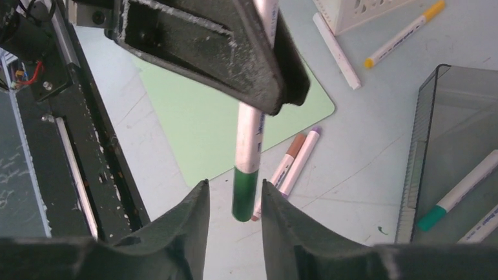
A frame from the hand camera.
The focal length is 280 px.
how far ahead of the gripper tips is the white marker @ x=352, y=80 along its axis
Answer in centimetres. No need to be exact. Return JSON.

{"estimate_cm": 21}

how far ahead of the gripper tips is the brown marker @ x=291, y=153 along its axis
Answer in centimetres. No need to be exact. Return JSON.

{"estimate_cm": 14}

how far ahead of the gripper tips is the teal-capped marker @ x=486, y=168 along its axis
Answer in centimetres. No need to be exact. Return JSON.

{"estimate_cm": 9}

